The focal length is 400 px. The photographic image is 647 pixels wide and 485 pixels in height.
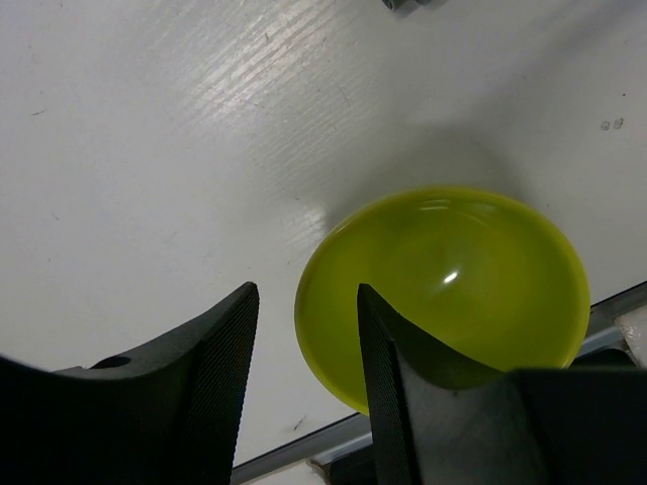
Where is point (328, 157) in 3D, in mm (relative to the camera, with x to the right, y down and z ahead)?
(3, -42, 189)

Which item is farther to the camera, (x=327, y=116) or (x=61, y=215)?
(x=61, y=215)

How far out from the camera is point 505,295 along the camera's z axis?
183mm

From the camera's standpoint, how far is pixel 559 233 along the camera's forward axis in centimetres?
13.4

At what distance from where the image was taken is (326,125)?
7.20 inches

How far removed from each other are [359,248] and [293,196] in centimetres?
4.4

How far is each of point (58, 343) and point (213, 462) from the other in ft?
0.737

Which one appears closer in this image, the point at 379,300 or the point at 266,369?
the point at 379,300

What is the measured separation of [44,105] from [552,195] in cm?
25.0

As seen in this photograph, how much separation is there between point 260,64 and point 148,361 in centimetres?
14.3

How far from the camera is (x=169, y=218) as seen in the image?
0.695 feet

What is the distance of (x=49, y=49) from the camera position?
182mm

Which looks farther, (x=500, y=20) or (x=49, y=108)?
(x=49, y=108)

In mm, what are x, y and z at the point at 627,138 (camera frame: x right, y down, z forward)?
(134, -46, 171)

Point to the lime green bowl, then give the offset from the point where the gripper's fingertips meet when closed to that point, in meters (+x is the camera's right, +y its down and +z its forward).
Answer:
[445,284], offset (0.067, 0.002, 0.046)

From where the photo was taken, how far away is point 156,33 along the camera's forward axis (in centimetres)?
17.4

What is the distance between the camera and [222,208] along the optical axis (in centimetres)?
20.6

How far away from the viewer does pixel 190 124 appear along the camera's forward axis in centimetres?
18.9
